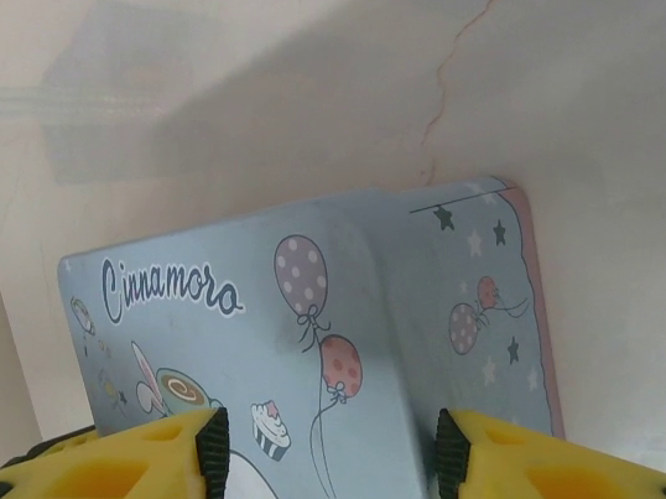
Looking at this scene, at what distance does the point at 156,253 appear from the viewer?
0.140m

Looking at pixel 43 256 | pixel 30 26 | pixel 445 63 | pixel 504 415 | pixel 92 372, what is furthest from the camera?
pixel 43 256

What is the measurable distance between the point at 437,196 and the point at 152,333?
0.098 meters

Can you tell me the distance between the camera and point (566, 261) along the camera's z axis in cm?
13.6

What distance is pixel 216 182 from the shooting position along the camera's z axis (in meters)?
0.241

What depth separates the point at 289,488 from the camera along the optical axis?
119 mm

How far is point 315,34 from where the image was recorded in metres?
0.181

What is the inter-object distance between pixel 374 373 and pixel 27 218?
1.569 ft

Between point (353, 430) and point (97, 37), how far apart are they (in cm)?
29.6

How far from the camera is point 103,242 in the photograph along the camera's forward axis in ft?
1.142

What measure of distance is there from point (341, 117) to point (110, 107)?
18.8 cm

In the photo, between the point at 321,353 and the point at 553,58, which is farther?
the point at 553,58

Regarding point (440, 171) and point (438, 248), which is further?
point (440, 171)

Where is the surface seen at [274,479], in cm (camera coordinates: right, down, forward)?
(-1.5, 5.9, 12.3)

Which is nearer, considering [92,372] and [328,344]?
[328,344]

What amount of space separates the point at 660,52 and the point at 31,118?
0.437 meters

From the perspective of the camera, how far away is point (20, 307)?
548 millimetres

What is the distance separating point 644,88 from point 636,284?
0.159ft

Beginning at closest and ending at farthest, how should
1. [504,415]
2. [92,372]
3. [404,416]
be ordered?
[404,416], [504,415], [92,372]

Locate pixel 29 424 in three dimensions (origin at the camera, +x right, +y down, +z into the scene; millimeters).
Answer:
(-415, 239, 648)

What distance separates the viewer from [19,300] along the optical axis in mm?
546

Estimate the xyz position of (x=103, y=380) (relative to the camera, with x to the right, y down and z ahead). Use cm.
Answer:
(-9.2, 5.2, 19.1)

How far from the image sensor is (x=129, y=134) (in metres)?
0.290
